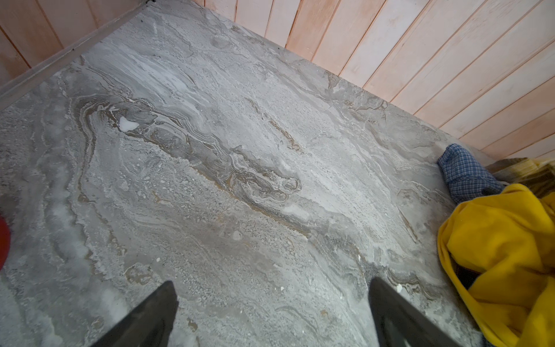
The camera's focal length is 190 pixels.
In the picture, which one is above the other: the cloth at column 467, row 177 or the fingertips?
the cloth at column 467, row 177
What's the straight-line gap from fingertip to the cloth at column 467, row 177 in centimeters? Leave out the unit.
41.6
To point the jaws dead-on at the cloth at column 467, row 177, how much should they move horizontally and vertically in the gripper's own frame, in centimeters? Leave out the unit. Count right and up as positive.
[33.9, -6.2]
